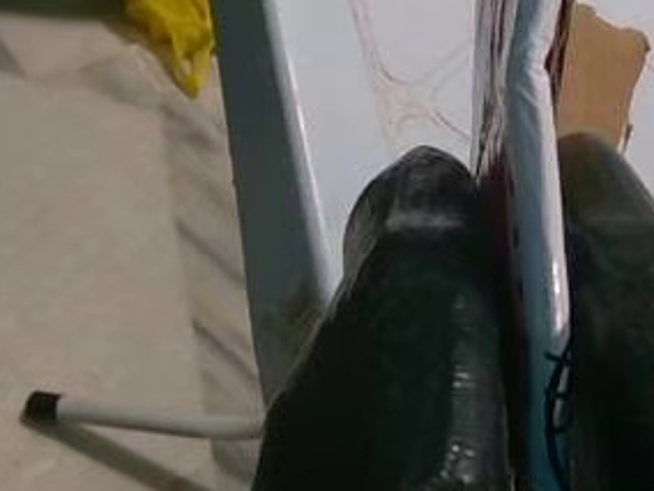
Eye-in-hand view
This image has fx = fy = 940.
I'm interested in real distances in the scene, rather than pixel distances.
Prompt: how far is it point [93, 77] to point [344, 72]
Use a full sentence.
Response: The real-world distance between point [93, 77] and point [344, 72] is approximately 916 mm.

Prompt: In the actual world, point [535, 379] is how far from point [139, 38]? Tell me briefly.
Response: The distance of point [535, 379] from point [139, 38] is about 1181 mm.

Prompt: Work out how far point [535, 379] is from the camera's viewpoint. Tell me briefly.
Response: The z-distance from the camera to point [535, 379] is 64 mm.

